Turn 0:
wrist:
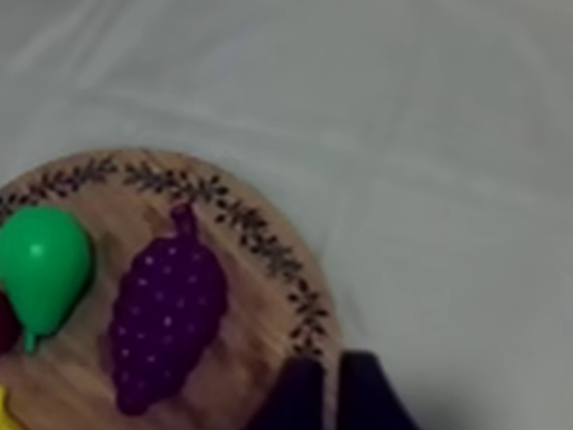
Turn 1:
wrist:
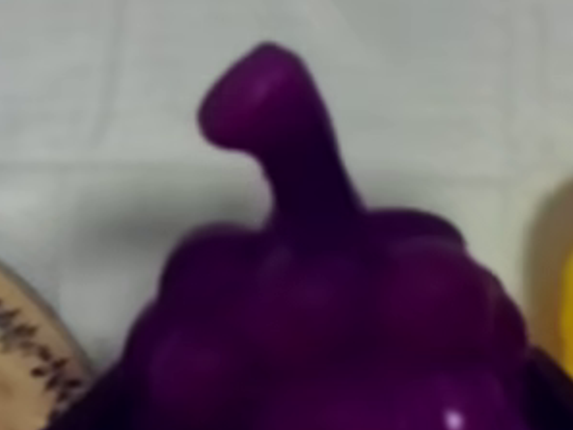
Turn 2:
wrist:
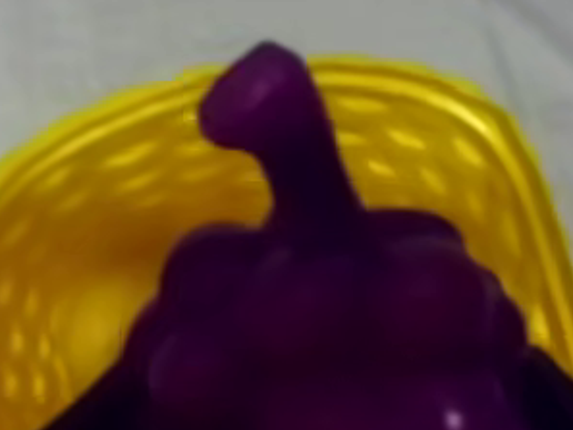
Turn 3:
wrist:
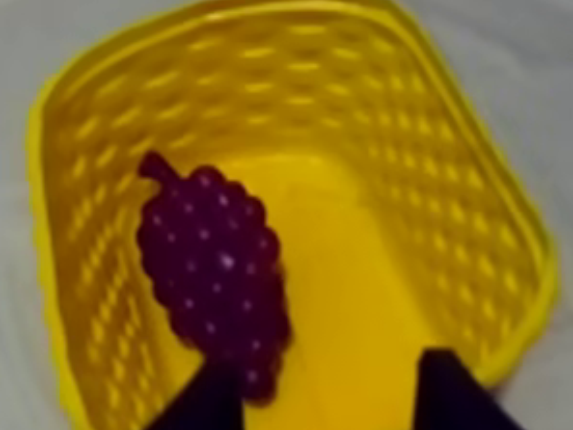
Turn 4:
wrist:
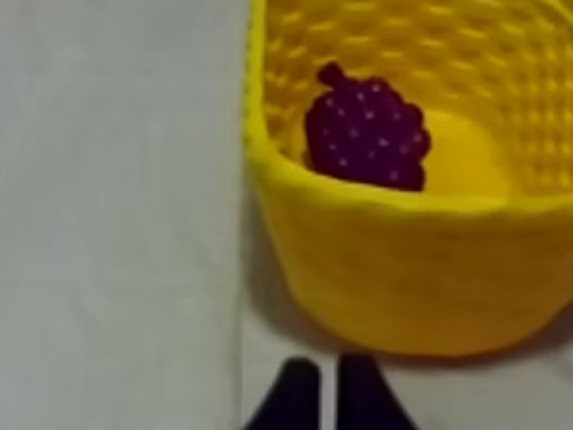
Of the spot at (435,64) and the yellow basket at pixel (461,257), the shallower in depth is the yellow basket at pixel (461,257).
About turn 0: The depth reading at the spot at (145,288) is 0.429 m.
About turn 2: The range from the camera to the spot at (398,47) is 0.333 m.
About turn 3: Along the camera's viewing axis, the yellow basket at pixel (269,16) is 0.357 m out.
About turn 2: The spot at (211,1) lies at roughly 0.330 m from the camera.
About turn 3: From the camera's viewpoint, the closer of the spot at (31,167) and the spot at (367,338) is the spot at (31,167).
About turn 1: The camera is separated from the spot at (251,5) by 0.405 m.
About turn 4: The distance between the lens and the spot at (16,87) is 0.470 m.
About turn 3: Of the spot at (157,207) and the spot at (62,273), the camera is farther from the spot at (157,207).
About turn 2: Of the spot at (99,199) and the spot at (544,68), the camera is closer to the spot at (99,199).
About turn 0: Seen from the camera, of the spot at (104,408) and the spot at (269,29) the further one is the spot at (269,29).
